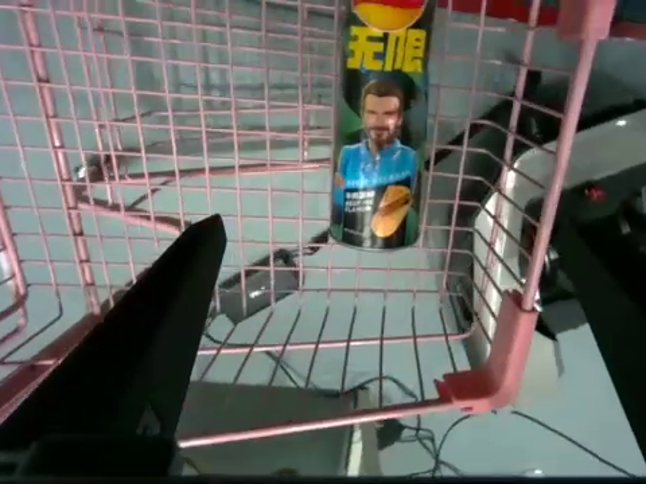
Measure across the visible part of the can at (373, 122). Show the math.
True size ≈ 5.7 cm
Edges: (337, 120), (427, 126)
Size in pixels = √((427 − 337)² + (126 − 120)²) = 90 px
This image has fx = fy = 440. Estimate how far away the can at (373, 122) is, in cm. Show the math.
Distance from the camera = focal length × true size / size in pixels = 440 × 5.7 / 90 = 27.9 cm
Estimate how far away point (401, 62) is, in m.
0.254
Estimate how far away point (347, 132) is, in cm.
27.8
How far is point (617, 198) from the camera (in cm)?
82.5
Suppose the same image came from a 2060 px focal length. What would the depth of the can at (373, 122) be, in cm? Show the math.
Distance from the camera = focal length × true size / size in pixels = 2060 × 5.7 / 90 = 130.5 cm
